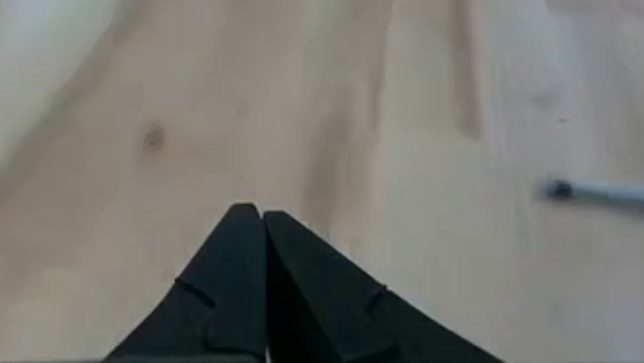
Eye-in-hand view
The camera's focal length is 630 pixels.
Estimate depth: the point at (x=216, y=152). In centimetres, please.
23.9 centimetres
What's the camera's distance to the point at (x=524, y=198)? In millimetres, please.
252 millimetres
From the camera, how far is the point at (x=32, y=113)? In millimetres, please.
235 millimetres
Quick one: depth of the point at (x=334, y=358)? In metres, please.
0.067 metres
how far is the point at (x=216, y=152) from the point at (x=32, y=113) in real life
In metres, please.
0.076 metres
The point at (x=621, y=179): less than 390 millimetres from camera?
Yep
